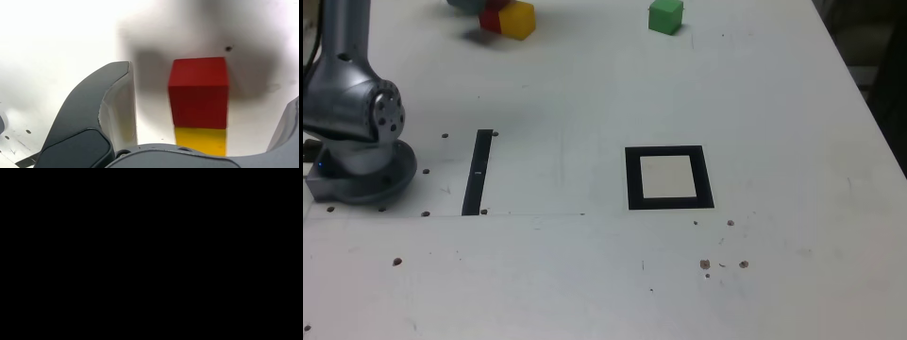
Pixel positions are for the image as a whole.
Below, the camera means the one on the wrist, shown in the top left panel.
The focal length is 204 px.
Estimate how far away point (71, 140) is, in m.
0.072
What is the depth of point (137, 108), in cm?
22.3
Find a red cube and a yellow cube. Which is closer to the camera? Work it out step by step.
Red cube: at (198, 92), depth ~ 14.1 cm
Yellow cube: at (200, 141), depth ~ 16.4 cm
Compare the depths: 14.1 < 16.4
Closer to the camera: red cube
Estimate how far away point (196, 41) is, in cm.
16.2
